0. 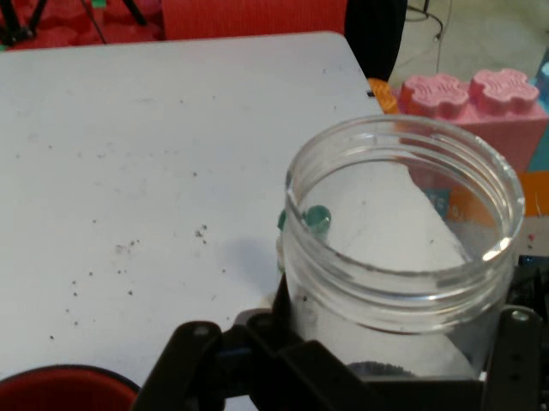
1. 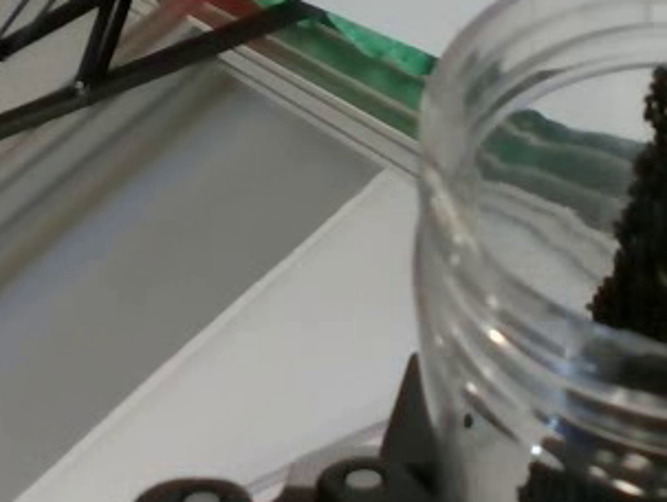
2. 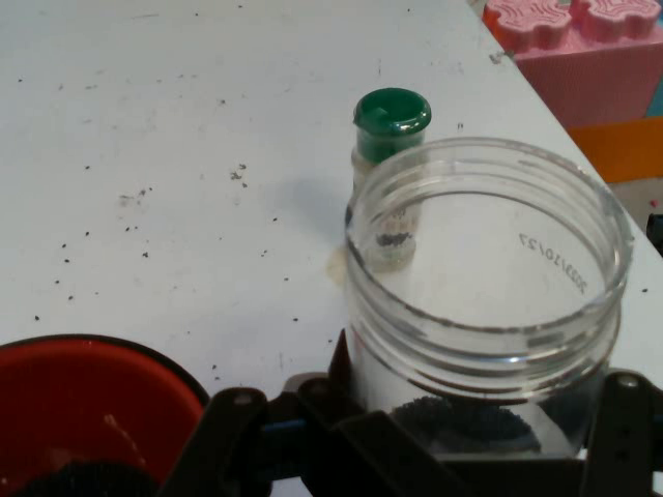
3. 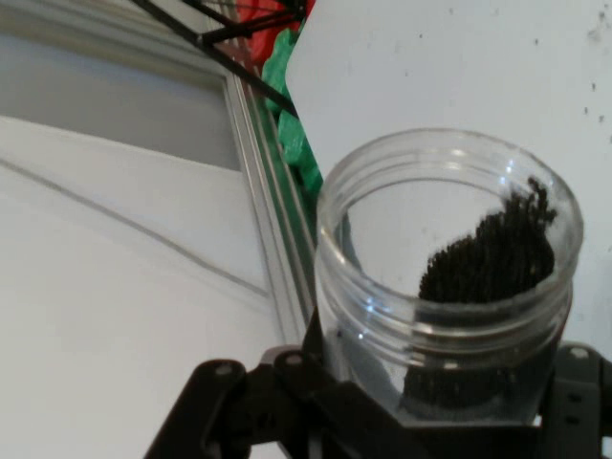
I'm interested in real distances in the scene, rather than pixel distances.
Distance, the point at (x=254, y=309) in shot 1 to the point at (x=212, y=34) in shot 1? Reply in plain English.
Estimated: 19.9 cm.
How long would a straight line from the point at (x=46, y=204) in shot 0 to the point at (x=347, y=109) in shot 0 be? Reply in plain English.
Approximately 36.5 cm.
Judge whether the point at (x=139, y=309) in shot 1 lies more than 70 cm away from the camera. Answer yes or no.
Yes.
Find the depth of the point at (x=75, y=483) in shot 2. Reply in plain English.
Close to 27.7 cm.
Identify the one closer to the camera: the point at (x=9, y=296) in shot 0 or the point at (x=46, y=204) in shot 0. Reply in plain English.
The point at (x=9, y=296) in shot 0 is nearer.
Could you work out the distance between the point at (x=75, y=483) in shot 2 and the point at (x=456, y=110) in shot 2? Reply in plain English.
About 35.1 cm, straight-line.
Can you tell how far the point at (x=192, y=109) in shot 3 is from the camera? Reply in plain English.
Depth: 101.8 cm.
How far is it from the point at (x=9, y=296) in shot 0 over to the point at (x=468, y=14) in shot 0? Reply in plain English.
Close to 213.9 cm.
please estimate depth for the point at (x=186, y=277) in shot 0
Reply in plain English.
It's 45.8 cm away.
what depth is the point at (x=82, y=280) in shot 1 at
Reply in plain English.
102.6 cm.
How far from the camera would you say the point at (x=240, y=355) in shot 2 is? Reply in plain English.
That's 32.8 cm.
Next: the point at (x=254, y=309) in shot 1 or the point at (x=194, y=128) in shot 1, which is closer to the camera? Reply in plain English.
Closer: the point at (x=254, y=309) in shot 1
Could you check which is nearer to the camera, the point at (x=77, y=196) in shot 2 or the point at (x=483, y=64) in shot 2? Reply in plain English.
The point at (x=77, y=196) in shot 2.
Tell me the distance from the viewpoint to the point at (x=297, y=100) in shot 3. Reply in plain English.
76.1 cm from the camera.
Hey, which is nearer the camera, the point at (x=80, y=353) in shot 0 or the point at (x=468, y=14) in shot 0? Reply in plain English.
Closer: the point at (x=80, y=353) in shot 0
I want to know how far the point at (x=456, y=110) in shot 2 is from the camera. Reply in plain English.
Depth: 47.2 cm.
